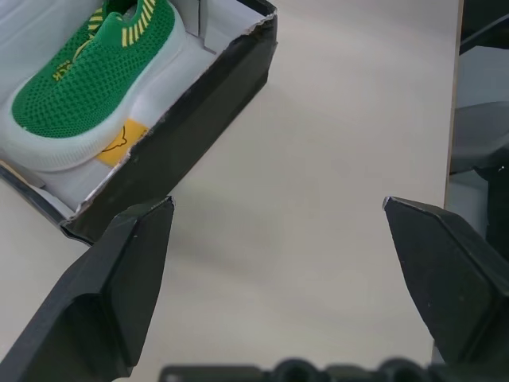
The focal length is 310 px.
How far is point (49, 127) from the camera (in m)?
0.192
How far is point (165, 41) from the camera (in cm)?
22.5
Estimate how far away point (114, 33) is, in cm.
19.5
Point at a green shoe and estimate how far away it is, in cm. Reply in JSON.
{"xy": [67, 113], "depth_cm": 19.3}
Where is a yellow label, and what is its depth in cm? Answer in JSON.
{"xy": [133, 130], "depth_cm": 21.4}
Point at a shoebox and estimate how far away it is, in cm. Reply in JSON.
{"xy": [186, 105], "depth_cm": 15.8}
